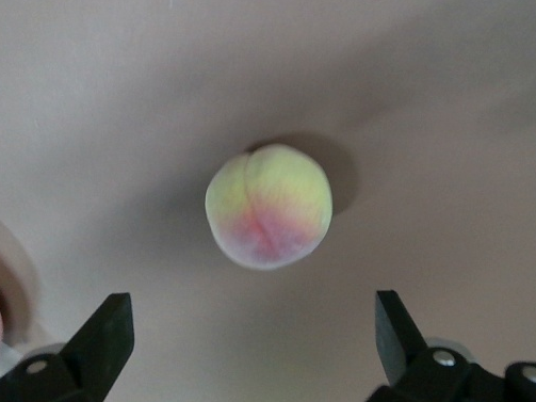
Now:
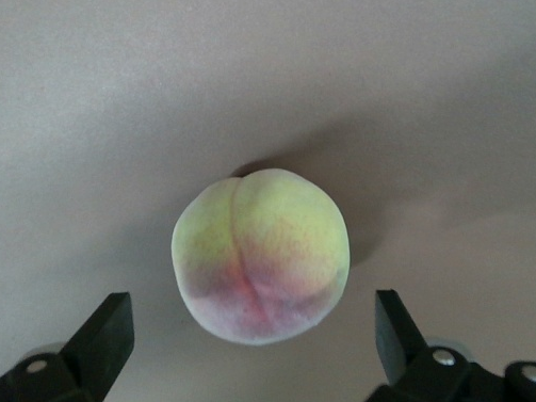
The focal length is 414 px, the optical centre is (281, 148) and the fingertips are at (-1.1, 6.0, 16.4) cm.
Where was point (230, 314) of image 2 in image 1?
[248, 245]
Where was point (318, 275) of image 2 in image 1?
[306, 216]
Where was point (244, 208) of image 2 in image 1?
[253, 175]
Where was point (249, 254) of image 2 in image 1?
[258, 205]
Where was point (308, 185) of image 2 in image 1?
[299, 154]
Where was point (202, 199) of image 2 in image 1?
[224, 170]
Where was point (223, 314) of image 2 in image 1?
[243, 245]
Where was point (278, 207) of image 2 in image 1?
[276, 173]
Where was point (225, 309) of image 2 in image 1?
[244, 242]
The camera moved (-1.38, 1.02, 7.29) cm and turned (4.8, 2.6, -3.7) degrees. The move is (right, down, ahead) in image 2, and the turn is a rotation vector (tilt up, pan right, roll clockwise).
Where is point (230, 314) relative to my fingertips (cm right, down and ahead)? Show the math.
Same point in image 1: (248, 245)
Lens distortion: small
With the camera's turn undone = (248, 245) rotated by (-4.8, -2.6, 3.7) degrees = (220, 280)
Parallax in y = 280 - 314 = -34 px
Pixels from centre = 280 - 148 = 132 px
Depth = (focal length × move down - pixels from centre × move ahead) / parallax = (414 × 1.02 - 132 × 7.29) / (-34) = (422.28 - 962.28) / (-34) = -540 / (-34) = 15.9 cm
Right of the camera = (x - centre x) × depth / focal length = (230 - 281) × 15.9 / 414 = -2.0 cm
Down from the camera = (y - centre y) × depth / focal length = (314 - 148) × 15.9 / 414 = 6.4 cm
From the fingertips = (right, down, depth) - fingertips = (-2.0, 6.4, 15.9) - (-1.1, 6.0, 16.4) = (-0.9, 0.4, -0.5) cm
Between the fingers? yes
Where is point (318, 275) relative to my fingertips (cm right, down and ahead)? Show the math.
Same point in image 1: (306, 216)
Lens distortion: small
With the camera's turn undone = (306, 216) rotated by (-4.8, -2.6, 3.7) degrees = (282, 253)
Parallax in x = 282 - 318 = -36 px
Pixels from centre = 282 - 281 = 1 px
Depth = (focal length × move right - pixels from centre × move ahead) / parallax = (414 × (-1.38) - 1 × 7.29) / (-36) = (-571.32 - 7.29) / (-36) = -578.61 / (-36) = 16.1 cm
Right of the camera = (x - centre x) × depth / focal length = (318 - 281) × 16.1 / 414 = 1.4 cm
Down from the camera = (y - centre y) × depth / focal length = (275 - 148) × 16.1 / 414 = 4.9 cm
From the fingertips = (right, down, depth) - fingertips = (1.4, 4.9, 16.1) - (-1.1, 6.0, 16.4) = (2.5, -1.1, -0.3) cm
Between the fingers? maybe
